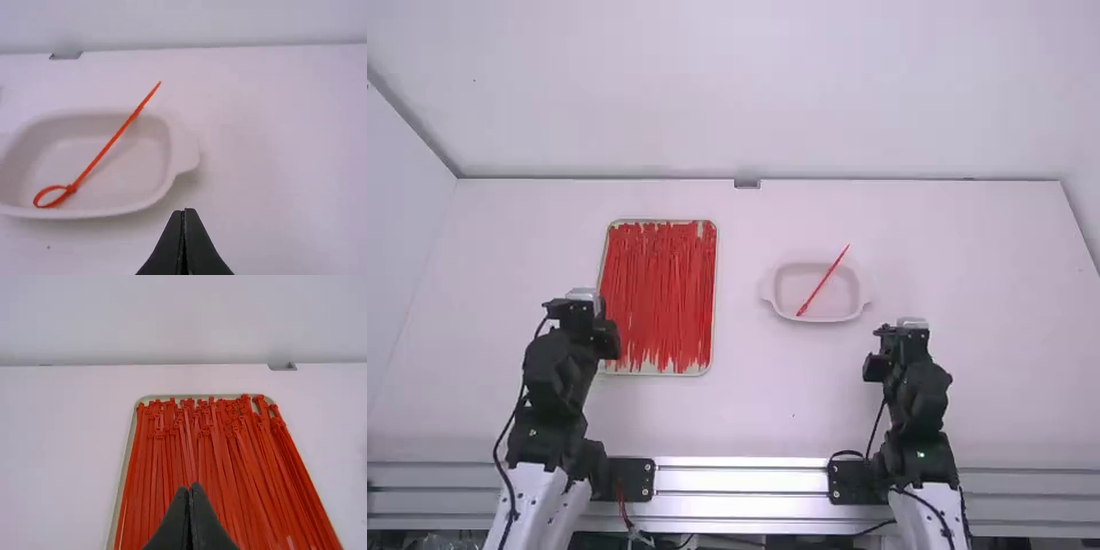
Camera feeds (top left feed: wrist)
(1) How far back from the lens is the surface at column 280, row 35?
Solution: 0.503m
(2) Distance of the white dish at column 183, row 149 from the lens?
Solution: 0.237m
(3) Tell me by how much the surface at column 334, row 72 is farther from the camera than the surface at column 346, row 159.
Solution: 0.146m
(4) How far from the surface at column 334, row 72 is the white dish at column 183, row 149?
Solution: 0.372m
